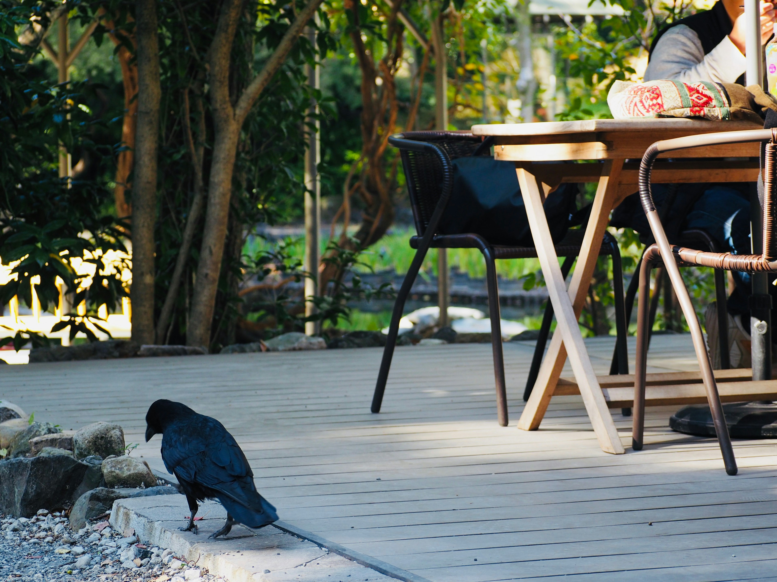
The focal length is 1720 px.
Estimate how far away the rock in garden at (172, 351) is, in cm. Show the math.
Edge pixels: (137, 351), (207, 351)
Real size: about 30.8 cm
Apparent size = 207 - 137 = 70 px
Depth = focal length * real size / apparent size = 1720 * 30.8 / 70 = 756.8 cm
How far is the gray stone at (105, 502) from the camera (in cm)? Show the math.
Edge pixels: (70, 527), (175, 488)
Real size: about 23.0 cm
Apparent size = sqrt((175 - 70)^2 + (527 - 488)^2) = 112 px
Depth = focal length * real size / apparent size = 1720 * 23.0 / 112 = 353.2 cm
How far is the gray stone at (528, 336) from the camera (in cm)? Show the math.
Edge pixels: (511, 337), (552, 335)
Real size: about 20.4 cm
Apparent size = sqrt((552 - 511)^2 + (337 - 335)^2) = 41 px
Depth = focal length * real size / apparent size = 1720 * 20.4 / 41 = 855.8 cm
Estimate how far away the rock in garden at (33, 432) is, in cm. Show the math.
Edge pixels: (8, 457), (56, 425)
Real size: about 14.2 cm
Apparent size = sqrt((56 - 8)^2 + (457 - 425)^2) = 58 px
Depth = focal length * real size / apparent size = 1720 * 14.2 / 58 = 421.1 cm
